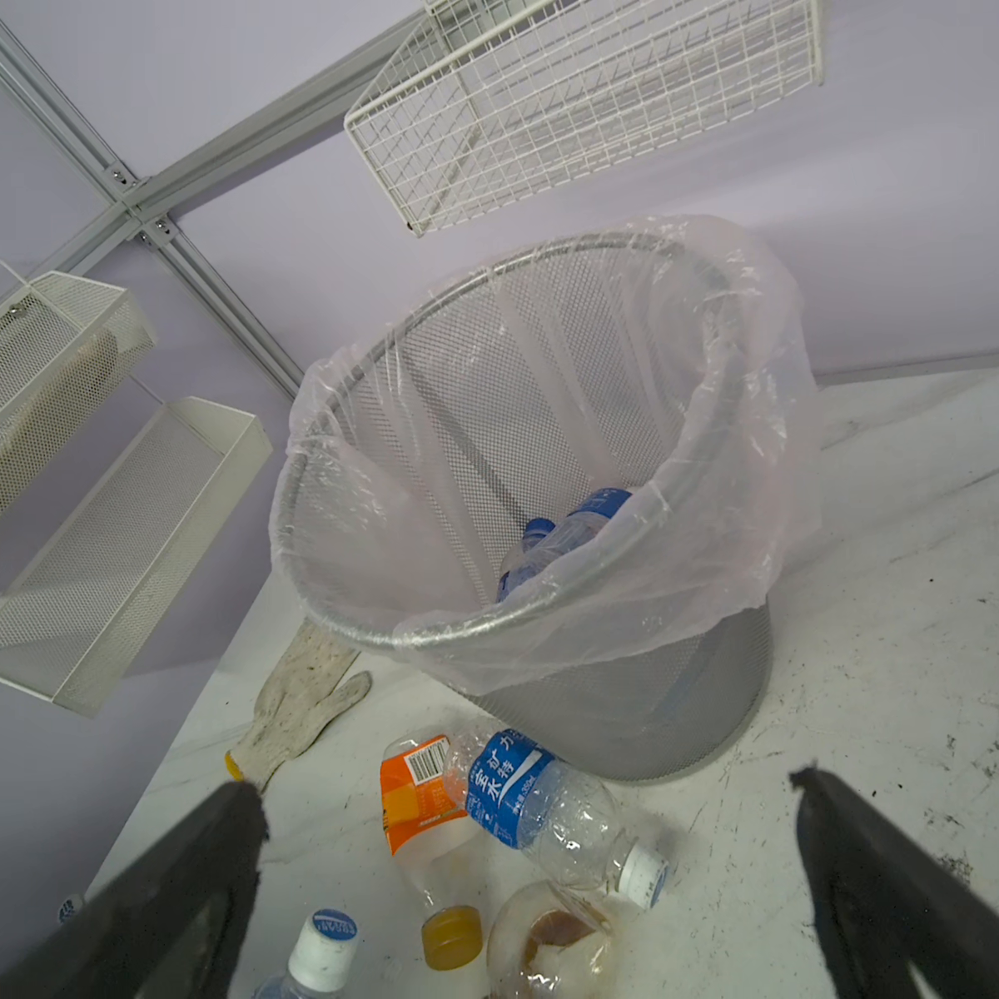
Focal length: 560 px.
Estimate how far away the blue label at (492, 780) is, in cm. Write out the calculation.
Actual size ≈ 4.3 cm
Opposite edges: (470, 772), (528, 794)
Size in pixels = √((528 - 470)² + (794 - 772)²) = 62 px
Distance from the camera = focal length · actual size / size in pixels = 560 · 4.3 / 62 = 38.8 cm
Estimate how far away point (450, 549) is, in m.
0.423
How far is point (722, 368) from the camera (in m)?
0.228
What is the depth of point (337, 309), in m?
0.738
